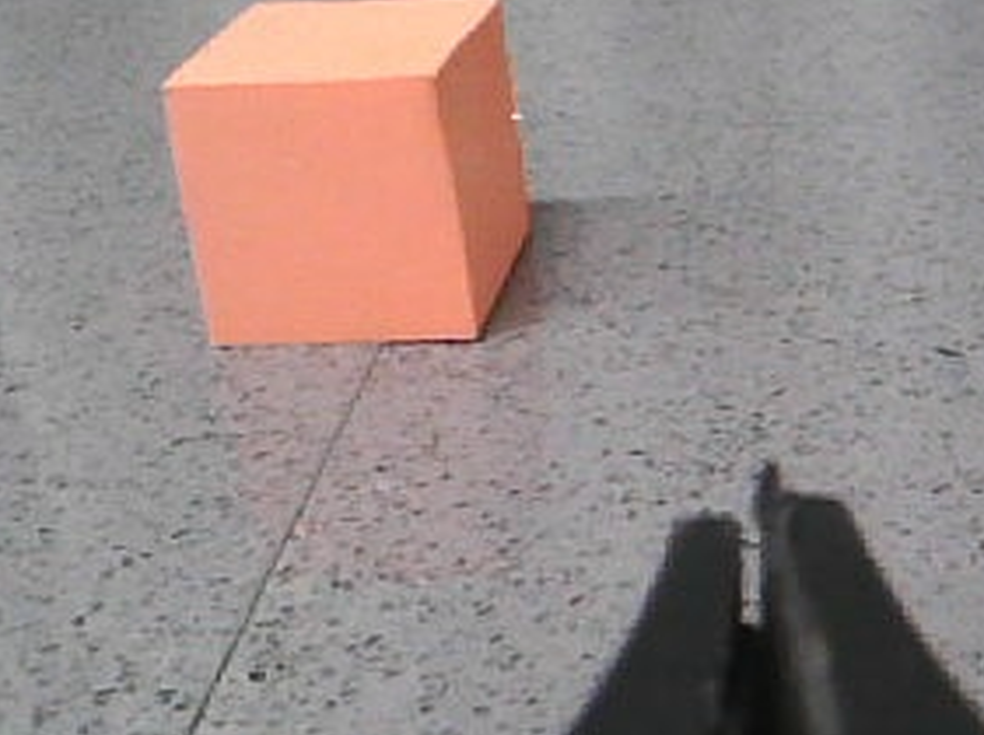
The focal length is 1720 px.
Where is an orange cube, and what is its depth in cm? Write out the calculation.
Position in the image: (341, 173)
Edge pixels: (176, 180), (522, 164)
Span in the image = sqrt((522 - 176)^2 + (180 - 164)^2) = 346 px
Actual span ≈ 8.1 cm
Depth = focal length * actual span / span in the image = 1720 * 8.1 / 346 = 40.3 cm
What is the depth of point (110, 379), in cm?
37.3
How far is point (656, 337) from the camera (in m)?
0.377
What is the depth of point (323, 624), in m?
0.286
